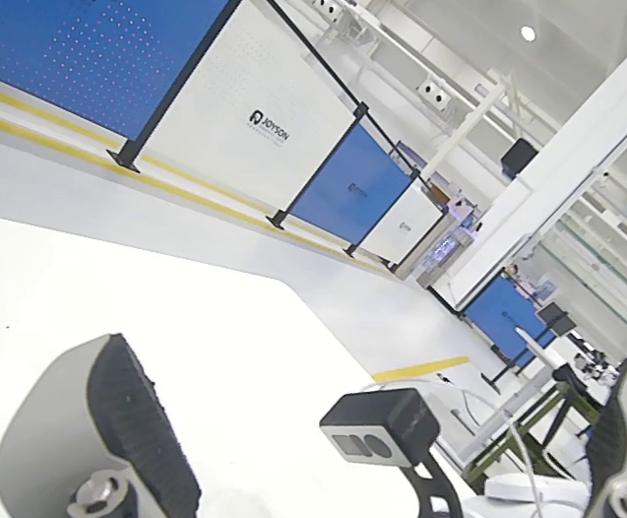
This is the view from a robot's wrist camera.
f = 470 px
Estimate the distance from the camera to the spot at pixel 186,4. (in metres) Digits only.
2.51

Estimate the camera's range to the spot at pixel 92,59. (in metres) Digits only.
2.41

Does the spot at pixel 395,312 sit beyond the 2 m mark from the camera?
yes

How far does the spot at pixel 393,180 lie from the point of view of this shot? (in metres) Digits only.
4.73

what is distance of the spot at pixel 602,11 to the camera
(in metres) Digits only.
6.37

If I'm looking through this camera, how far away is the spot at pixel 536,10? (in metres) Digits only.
6.88

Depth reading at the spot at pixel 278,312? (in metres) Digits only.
0.79

